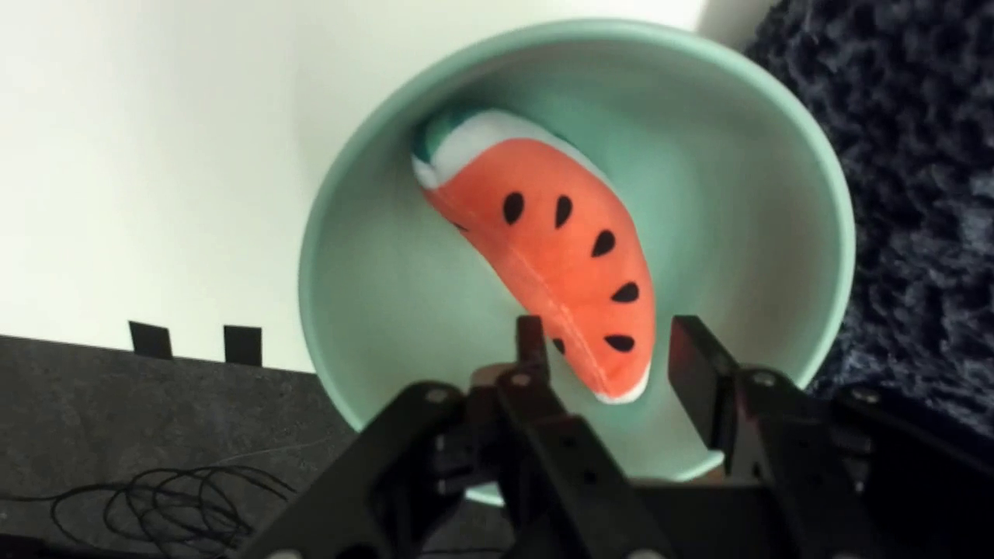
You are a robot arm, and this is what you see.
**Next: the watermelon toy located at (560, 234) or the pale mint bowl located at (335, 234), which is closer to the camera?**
the pale mint bowl

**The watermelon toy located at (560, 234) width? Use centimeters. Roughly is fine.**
approximately 5 centimeters

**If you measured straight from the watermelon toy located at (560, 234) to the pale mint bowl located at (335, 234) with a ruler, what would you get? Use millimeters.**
approximately 74 millimeters

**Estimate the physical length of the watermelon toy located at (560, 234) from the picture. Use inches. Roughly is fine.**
approximately 4 inches

